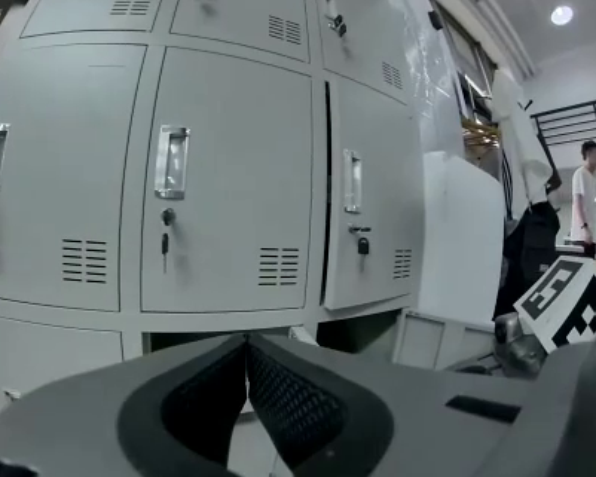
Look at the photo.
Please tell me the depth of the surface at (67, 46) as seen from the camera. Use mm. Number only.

160

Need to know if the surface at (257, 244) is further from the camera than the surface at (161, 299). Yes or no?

yes

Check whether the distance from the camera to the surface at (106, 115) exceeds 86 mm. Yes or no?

yes

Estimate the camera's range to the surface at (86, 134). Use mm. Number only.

203

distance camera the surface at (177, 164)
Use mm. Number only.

272

